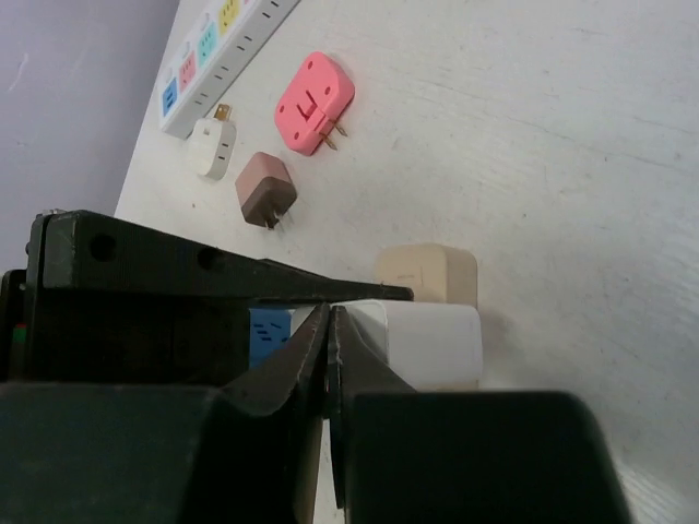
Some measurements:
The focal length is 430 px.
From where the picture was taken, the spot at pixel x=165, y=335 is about 15 centimeters away.
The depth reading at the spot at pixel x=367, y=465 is 3 centimeters.
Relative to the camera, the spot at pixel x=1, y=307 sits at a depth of 12 centimeters.
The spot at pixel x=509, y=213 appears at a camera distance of 21 centimeters.
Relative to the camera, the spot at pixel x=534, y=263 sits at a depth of 20 centimeters.
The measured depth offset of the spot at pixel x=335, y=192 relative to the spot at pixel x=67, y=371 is 18 centimeters.
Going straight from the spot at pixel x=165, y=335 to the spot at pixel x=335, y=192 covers 18 centimeters.
